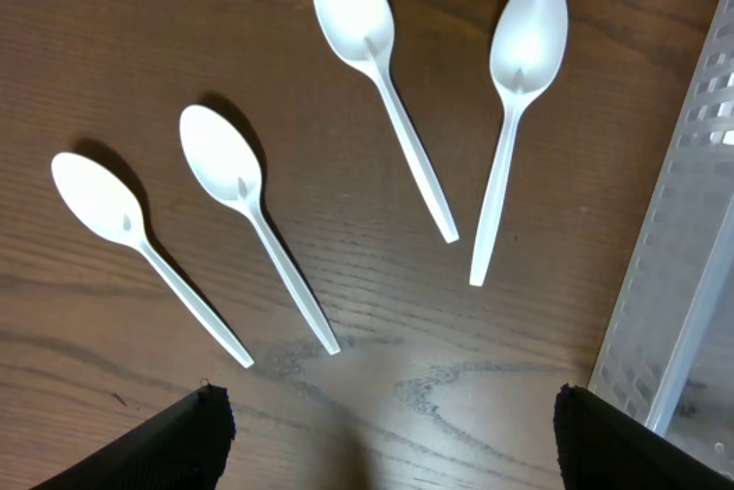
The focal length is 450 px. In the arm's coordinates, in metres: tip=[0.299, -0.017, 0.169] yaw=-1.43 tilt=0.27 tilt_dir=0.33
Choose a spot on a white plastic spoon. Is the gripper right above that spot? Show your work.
White plastic spoon: pixel (100, 201)
Where the gripper would land: (401, 251)
Gap right in the image ≈ -0.180 m
Gap up in the image ≈ 0.029 m
Image right, in the arm's axes = (cos(yaw), sin(yaw)) = (cos(-1.43), sin(-1.43)) = (0.140, -0.990)
Image up, in the arm's axes = (-sin(yaw), cos(yaw)) = (0.990, 0.140)
Move = gap right * image right + gap up * image up = -0.180 * (0.140, -0.990) + 0.029 * (0.990, 0.140) = (0.004, 0.182) m
New position = tip + move = (0.299, -0.017) + (0.004, 0.182) = (0.303, 0.165) m
Length of the move = sqrt(0.004^2 + 0.182^2) = 0.182 m
Lined up (within 0.02 m)? 0.182 >= 0.02, so no
